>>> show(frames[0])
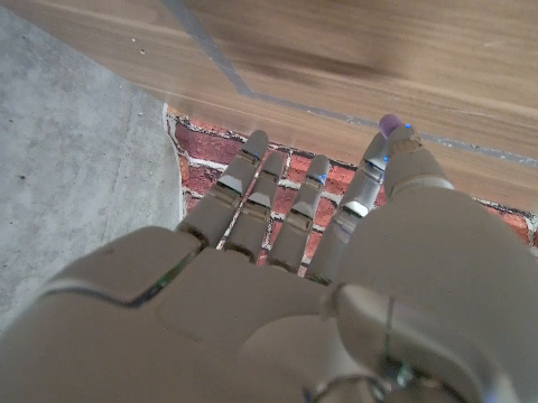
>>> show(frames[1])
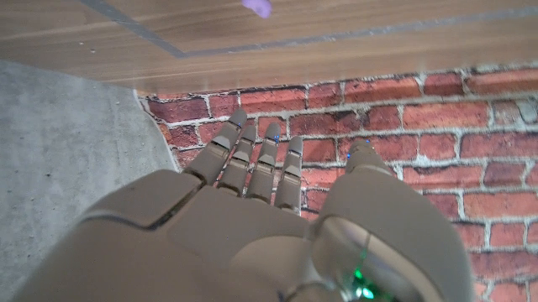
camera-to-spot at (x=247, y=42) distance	9.4 inches
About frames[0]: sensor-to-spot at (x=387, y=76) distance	6.0 inches
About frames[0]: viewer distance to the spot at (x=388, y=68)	5.7 inches
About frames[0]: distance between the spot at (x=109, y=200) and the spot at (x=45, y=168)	4.1 inches
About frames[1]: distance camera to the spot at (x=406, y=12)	7.5 inches
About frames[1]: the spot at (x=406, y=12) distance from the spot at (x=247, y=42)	6.9 inches
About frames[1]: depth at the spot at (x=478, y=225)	17.9 inches
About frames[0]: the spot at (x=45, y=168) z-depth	13.4 inches
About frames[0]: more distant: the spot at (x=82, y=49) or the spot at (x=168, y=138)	The spot at (x=168, y=138)
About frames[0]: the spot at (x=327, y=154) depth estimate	18.0 inches
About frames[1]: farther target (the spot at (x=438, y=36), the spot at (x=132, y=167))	The spot at (x=132, y=167)
